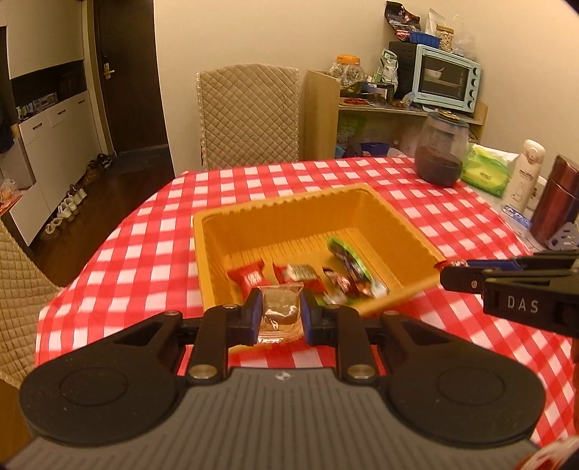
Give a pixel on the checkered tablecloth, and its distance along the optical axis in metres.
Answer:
[145, 253], 0.383 metres

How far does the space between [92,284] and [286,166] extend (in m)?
0.468

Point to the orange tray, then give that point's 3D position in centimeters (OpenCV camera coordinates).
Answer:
(405,231), at (16.4, 0.4, 33.7)

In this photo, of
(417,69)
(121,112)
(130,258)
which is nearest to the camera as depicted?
(130,258)

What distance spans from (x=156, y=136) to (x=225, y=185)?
269.8 cm

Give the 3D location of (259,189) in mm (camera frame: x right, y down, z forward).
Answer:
(-46, -76, 530)

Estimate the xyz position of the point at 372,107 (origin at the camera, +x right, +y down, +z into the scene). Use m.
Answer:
(0.363, -0.490, 0.977)

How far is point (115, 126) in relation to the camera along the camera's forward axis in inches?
99.68

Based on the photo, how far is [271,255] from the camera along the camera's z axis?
15.18 inches

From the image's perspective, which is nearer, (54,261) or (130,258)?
(130,258)

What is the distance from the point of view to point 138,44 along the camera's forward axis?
2.035 meters

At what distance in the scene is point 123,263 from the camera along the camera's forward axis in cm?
36.6

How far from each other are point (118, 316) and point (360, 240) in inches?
14.41

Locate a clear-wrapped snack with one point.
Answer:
(278, 312)

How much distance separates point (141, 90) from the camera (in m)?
2.353

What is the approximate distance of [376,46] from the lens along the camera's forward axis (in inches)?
44.59

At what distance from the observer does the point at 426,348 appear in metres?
0.064

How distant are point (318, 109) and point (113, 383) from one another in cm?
126.0

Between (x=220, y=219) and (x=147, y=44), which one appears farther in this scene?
(x=147, y=44)

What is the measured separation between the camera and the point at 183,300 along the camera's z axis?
12.38 inches
